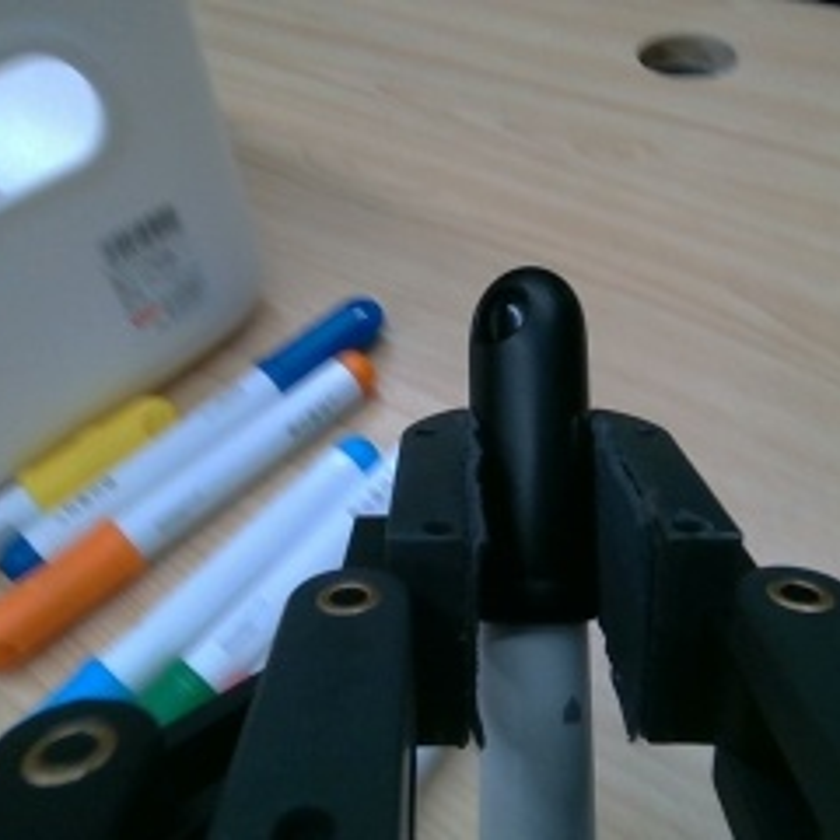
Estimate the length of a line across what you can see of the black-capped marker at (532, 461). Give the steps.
Real size ≈ 4.6 cm
Edges: (523, 267), (540, 620)
Size in the image = √((540 - 523)² + (620 - 267)²) = 353 px
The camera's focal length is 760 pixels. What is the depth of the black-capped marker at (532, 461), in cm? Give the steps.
Depth = focal length · real size / size in the image = 760 · 4.6 / 353 = 9.9 cm
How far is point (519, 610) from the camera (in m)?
0.09
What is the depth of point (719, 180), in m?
0.31
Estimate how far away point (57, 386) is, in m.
0.21
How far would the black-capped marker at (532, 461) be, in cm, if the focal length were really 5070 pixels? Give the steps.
Depth = focal length · real size / size in the image = 5070 · 4.6 / 353 = 66.1 cm
